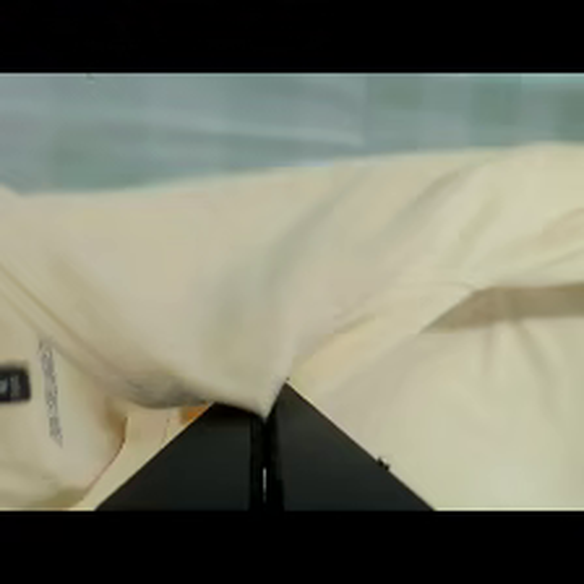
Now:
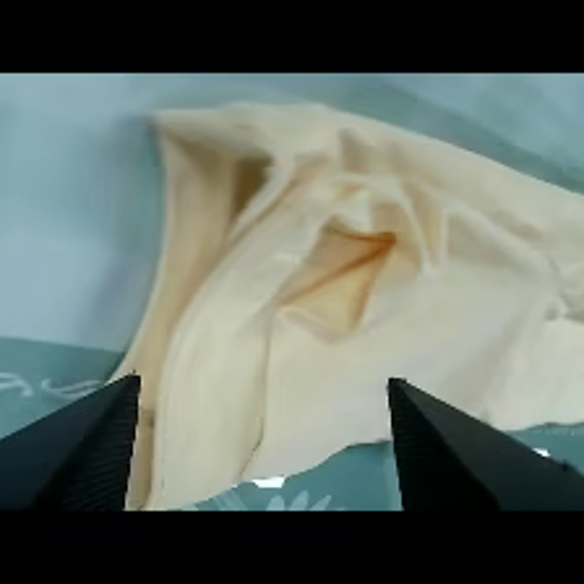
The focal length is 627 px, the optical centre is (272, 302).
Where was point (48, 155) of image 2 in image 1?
out of view
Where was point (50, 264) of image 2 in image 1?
out of view
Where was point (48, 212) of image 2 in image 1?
out of view
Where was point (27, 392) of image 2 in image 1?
out of view
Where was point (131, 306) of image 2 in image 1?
out of view
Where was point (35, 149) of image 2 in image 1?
out of view
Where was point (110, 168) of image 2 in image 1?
out of view
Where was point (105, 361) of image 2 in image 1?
out of view
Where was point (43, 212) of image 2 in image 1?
out of view
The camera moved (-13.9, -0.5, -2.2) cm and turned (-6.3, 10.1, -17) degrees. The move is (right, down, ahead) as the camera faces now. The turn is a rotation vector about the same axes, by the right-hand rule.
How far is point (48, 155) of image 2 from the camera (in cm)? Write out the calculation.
In image 1: out of view, so can't triangulate
Estimated depth: about 20.4 cm
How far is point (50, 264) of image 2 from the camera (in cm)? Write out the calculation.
In image 1: out of view, so can't triangulate
Estimated depth: about 22.0 cm
